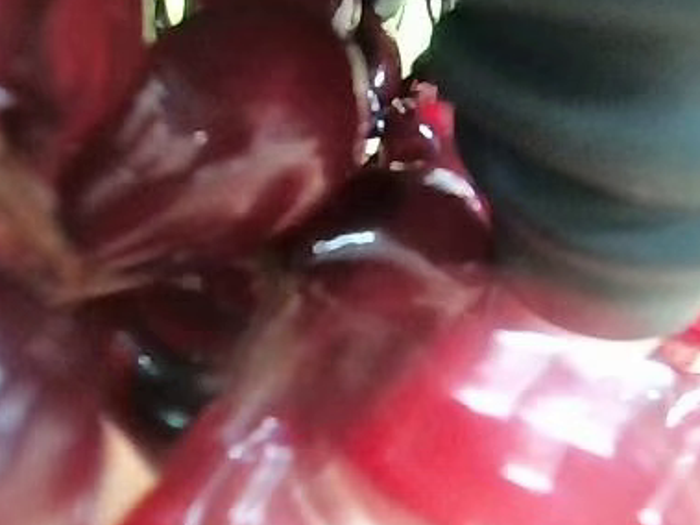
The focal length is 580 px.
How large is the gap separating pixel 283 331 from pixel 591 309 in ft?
0.171

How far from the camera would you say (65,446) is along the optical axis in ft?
0.265

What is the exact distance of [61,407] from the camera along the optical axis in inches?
3.21

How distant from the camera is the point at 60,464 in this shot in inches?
3.14

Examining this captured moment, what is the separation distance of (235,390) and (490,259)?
1.93 inches

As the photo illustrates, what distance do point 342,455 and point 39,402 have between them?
0.151 feet

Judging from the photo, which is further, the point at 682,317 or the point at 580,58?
the point at 682,317

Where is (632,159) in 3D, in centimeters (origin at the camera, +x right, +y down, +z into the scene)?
(3.3, -1.2, 7.1)

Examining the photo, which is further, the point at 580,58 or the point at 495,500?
the point at 495,500

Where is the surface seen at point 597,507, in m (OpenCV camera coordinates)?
(0.044, 0.044, 0.099)

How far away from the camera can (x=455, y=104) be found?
0.270 feet

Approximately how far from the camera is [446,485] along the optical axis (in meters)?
0.095

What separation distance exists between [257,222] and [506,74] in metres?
0.042

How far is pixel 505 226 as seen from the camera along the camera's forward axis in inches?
3.58

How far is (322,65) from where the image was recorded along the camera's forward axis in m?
0.091

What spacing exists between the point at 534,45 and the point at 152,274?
0.207ft

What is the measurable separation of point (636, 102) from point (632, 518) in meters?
0.073

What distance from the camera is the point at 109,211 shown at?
0.085 metres

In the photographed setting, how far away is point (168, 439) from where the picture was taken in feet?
0.306

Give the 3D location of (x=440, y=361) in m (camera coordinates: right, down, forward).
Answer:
(0.016, 0.017, 0.098)
